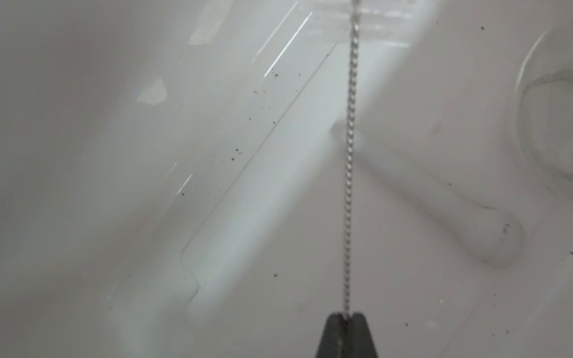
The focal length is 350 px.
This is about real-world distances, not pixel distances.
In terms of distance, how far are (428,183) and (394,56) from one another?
0.218 ft

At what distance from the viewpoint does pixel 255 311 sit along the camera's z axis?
205mm

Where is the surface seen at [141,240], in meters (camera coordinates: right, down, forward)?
(-0.079, 0.031, 0.221)

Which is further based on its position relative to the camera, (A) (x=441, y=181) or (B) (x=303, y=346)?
(B) (x=303, y=346)

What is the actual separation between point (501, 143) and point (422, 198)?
0.160ft

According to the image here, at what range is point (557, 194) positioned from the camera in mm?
160

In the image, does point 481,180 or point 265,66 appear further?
point 265,66

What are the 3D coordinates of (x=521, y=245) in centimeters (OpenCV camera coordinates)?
(11.9, 3.2, 16.5)

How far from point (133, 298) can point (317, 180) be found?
0.122 meters

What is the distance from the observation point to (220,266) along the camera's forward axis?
211 millimetres

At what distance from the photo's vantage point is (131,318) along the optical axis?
8.88 inches

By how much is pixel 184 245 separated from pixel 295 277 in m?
0.066

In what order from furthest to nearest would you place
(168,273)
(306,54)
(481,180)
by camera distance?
(168,273) > (306,54) > (481,180)

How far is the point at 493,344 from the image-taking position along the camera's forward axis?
171 millimetres

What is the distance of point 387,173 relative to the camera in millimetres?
182

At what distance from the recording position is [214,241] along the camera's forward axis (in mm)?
211

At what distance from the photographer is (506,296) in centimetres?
16.8

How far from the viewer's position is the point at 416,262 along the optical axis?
179 mm

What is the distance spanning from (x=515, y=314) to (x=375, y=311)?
0.070 metres

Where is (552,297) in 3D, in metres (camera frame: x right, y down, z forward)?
(0.132, 0.055, 0.162)

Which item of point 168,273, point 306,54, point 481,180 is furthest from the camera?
point 168,273

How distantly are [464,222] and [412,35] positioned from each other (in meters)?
0.097

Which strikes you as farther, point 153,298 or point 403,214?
point 153,298
